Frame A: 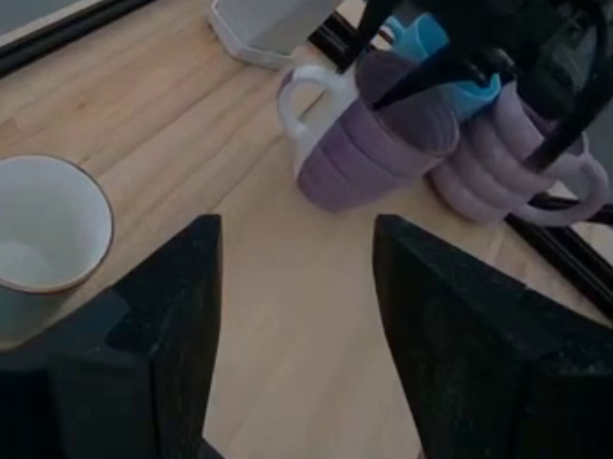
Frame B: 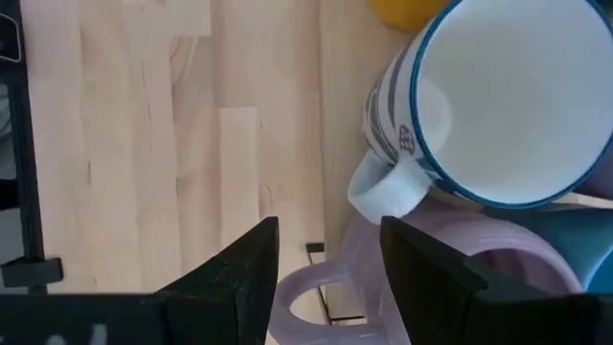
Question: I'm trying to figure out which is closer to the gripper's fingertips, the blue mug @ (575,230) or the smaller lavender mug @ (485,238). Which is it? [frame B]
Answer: smaller lavender mug

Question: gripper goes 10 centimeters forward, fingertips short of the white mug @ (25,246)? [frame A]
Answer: Yes

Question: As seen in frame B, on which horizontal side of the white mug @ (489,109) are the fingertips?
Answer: left

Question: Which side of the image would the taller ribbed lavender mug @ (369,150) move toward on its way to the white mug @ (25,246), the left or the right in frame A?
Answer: left

